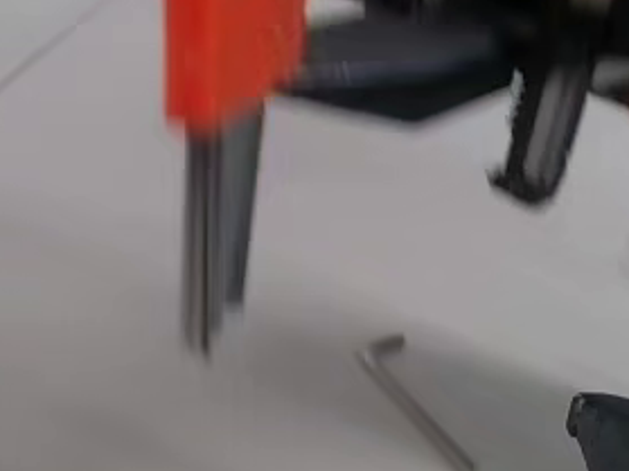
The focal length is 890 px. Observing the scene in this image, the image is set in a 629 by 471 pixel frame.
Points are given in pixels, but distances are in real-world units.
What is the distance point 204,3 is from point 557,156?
0.113 m

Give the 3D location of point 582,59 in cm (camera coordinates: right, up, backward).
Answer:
(4.8, 3.1, -17.4)

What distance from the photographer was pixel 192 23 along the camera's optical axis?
0.292 ft

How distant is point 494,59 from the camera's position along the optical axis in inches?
6.76

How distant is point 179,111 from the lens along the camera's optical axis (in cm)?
9.3

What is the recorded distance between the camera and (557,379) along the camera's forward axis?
14.85 inches

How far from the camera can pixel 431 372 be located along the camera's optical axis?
0.346 meters

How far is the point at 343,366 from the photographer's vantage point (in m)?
0.329

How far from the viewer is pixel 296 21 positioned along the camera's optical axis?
117 millimetres

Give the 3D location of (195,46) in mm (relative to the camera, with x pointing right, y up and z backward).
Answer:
(-12, 18, -90)

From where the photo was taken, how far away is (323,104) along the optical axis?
0.465 feet

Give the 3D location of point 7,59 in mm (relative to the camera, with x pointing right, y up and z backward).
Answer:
(-150, 87, -436)

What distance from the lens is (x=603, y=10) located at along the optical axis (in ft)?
0.553
